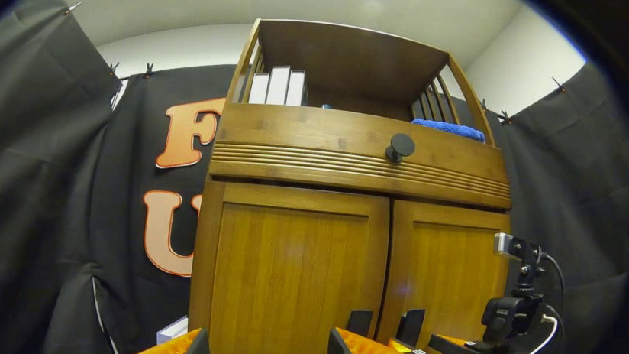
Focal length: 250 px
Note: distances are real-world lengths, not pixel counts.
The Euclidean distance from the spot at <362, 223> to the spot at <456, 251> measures 16.6 centimeters.
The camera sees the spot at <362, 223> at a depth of 32.4 centimeters.
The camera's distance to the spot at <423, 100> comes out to 73.3 centimeters.
